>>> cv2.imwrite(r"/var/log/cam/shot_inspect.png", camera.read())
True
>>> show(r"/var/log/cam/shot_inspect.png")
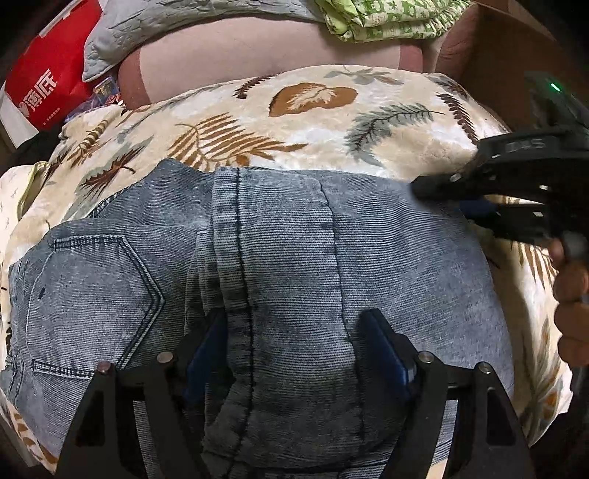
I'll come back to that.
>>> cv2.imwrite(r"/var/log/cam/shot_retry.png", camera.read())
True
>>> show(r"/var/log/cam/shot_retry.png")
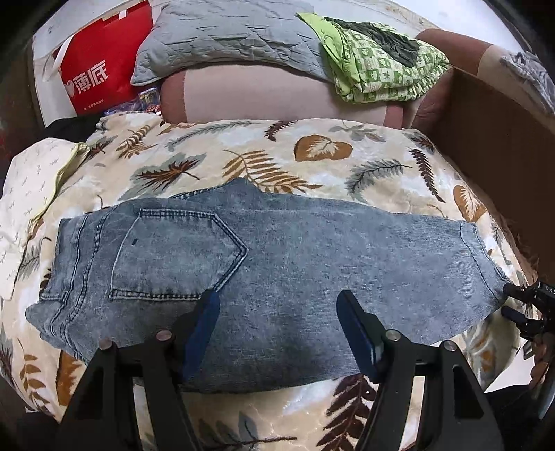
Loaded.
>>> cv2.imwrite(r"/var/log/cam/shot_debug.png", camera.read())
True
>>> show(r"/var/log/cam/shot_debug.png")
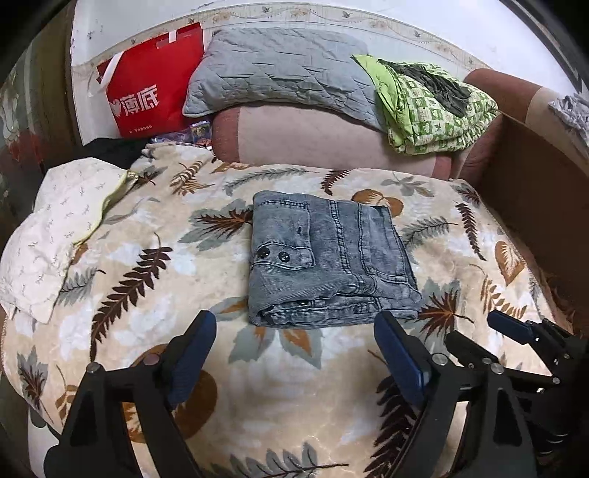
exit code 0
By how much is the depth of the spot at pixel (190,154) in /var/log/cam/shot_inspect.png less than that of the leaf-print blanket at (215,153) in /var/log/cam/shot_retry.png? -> 6.1 inches
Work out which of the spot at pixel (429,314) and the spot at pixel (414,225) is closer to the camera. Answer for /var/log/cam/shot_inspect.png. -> the spot at pixel (429,314)
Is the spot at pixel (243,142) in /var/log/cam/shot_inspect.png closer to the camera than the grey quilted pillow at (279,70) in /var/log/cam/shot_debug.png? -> yes
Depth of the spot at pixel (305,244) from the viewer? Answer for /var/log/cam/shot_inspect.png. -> 4.4 inches
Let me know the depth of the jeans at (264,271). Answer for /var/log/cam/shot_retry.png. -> 7.9 inches
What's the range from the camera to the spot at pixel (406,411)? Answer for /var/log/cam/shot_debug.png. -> 7.1 inches
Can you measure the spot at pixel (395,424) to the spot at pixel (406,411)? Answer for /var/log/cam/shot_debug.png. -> 0.8 inches
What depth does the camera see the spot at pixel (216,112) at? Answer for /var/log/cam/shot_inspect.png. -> 10.2 inches
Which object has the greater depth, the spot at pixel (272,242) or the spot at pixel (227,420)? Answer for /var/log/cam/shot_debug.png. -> the spot at pixel (272,242)
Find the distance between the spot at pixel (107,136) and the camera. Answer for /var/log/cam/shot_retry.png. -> 16.5 inches
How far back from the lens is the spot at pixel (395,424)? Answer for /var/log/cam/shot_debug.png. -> 6.7 inches
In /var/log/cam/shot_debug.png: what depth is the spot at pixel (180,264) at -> 12.0 inches
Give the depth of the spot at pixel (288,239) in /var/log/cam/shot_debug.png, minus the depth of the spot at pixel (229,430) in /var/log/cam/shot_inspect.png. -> 7.6 inches
